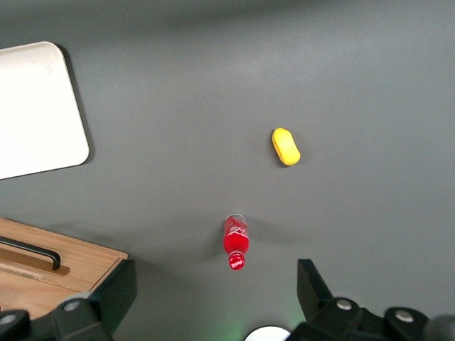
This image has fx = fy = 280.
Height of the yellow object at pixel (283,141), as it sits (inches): 1.8
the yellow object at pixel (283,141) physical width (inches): 1.6
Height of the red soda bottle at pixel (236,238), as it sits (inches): 6.8
